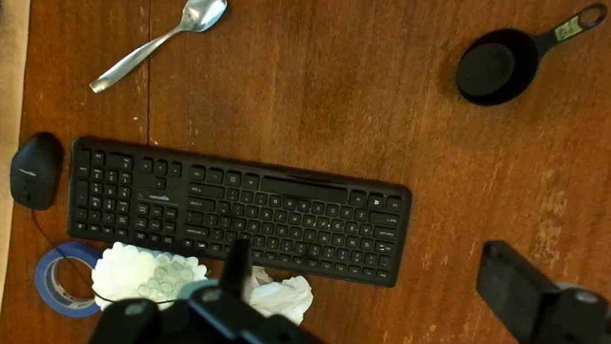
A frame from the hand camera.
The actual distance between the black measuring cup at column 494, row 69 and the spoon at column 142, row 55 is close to 43.0 cm.
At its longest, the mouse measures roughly 10.6 cm.
